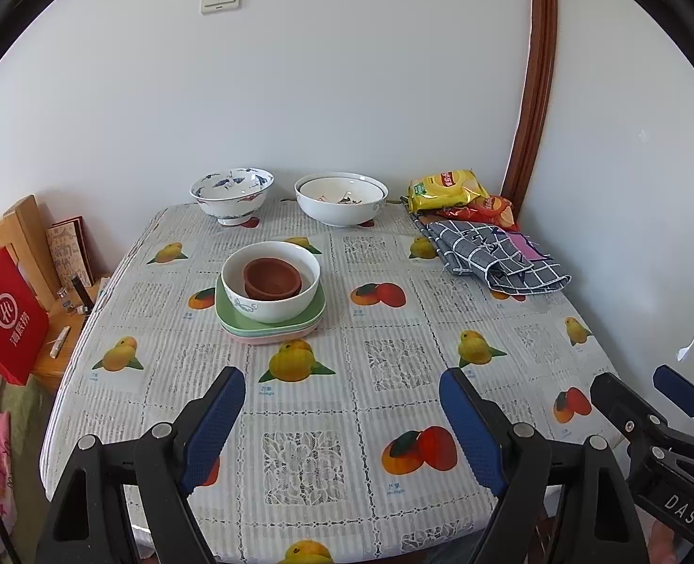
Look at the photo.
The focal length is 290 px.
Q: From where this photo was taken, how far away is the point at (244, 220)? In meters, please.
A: 0.581 m
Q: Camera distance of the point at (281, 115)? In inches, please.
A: 22.8 in
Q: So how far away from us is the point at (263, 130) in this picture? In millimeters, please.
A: 593 mm
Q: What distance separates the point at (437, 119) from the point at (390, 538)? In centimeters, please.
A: 81.1 cm
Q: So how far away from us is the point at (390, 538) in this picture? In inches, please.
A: 7.3 in
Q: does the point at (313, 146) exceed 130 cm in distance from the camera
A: no
